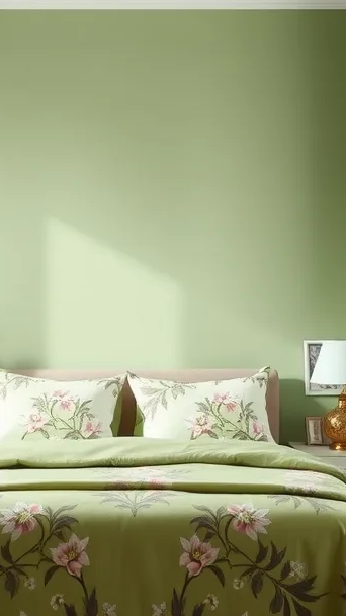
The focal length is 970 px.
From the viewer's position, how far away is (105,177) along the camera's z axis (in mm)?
5093

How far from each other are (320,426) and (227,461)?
4.69 feet

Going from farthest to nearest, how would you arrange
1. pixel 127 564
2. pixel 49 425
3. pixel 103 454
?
pixel 49 425, pixel 103 454, pixel 127 564

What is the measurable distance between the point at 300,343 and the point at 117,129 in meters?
1.48

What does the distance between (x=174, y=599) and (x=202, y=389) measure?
68.5 inches

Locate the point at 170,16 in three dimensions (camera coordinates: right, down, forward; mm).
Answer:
(-14, -1537, 5125)

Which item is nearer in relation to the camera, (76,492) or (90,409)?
(76,492)

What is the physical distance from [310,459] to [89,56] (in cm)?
254

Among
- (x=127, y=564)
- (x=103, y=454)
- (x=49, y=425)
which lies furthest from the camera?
(x=49, y=425)

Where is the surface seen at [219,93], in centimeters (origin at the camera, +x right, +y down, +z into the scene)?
(24, -113, 514)

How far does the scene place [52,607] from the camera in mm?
2993

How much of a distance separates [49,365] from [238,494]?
202cm

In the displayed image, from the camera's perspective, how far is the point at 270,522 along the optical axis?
121 inches

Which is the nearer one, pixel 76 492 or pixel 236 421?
pixel 76 492

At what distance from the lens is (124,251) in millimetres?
5083

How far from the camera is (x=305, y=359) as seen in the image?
5111 millimetres

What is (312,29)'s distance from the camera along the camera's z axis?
5.16m

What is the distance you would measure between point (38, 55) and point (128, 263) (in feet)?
3.93

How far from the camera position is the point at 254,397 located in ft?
15.3

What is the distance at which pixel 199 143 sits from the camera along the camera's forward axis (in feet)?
16.8

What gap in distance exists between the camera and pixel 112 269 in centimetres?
507

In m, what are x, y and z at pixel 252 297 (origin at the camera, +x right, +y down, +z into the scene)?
(0.42, -0.05, 5.12)

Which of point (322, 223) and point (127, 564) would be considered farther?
point (322, 223)
